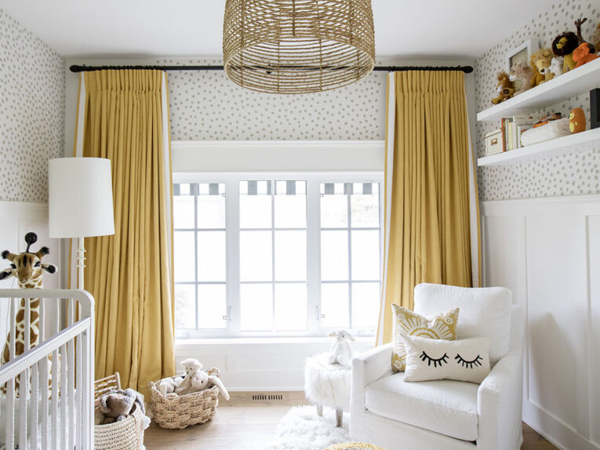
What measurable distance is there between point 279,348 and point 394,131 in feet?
5.94

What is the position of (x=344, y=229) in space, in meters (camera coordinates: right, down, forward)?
(0.34, 0.03, 3.23)

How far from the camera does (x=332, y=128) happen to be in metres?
3.07

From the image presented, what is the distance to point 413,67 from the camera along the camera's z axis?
3.03 metres

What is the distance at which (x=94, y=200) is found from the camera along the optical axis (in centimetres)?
233

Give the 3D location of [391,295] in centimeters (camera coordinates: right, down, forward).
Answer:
(66, 51, 304)

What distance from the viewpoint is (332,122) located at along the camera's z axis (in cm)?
307

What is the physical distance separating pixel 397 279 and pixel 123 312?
6.39 ft

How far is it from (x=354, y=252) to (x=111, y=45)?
7.50ft

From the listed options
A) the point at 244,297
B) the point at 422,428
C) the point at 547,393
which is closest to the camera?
the point at 422,428

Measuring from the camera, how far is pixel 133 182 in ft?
9.23

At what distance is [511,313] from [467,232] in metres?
0.77

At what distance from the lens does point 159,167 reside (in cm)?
286

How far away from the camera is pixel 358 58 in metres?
1.44

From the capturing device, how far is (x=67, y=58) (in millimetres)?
2887

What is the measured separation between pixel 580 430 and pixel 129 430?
231cm

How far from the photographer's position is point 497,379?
6.40 ft

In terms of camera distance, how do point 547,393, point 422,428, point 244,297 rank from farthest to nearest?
1. point 244,297
2. point 547,393
3. point 422,428

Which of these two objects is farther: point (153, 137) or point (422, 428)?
point (153, 137)

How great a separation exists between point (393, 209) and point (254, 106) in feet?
4.20

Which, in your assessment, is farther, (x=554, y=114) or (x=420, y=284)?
(x=420, y=284)

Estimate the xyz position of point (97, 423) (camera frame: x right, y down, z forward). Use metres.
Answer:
(-1.02, 1.00, 2.07)

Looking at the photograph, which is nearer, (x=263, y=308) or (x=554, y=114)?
(x=554, y=114)
